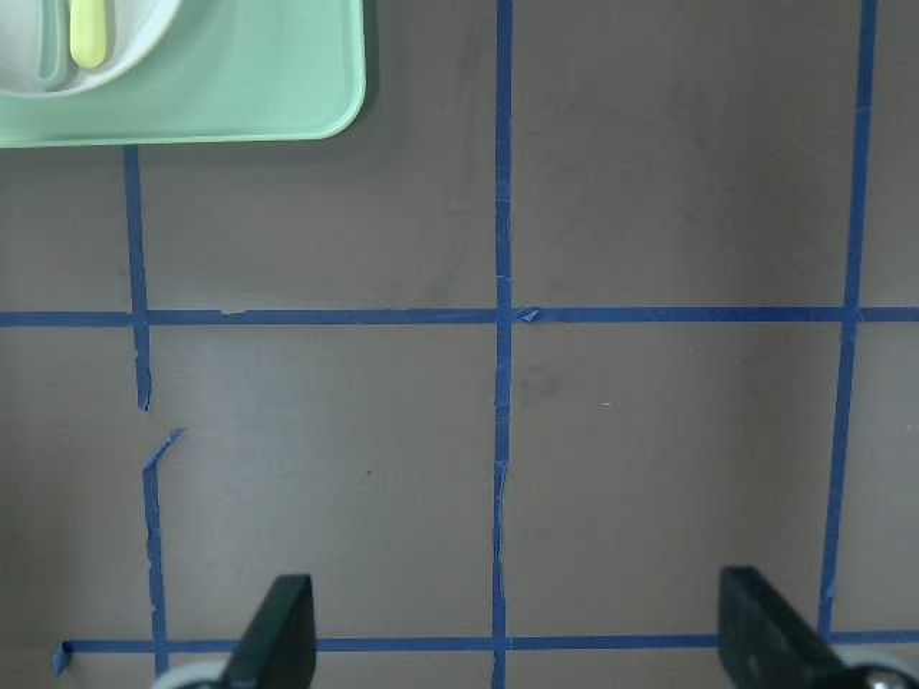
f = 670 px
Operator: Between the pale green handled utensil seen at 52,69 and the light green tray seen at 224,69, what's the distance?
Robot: 4.2 inches
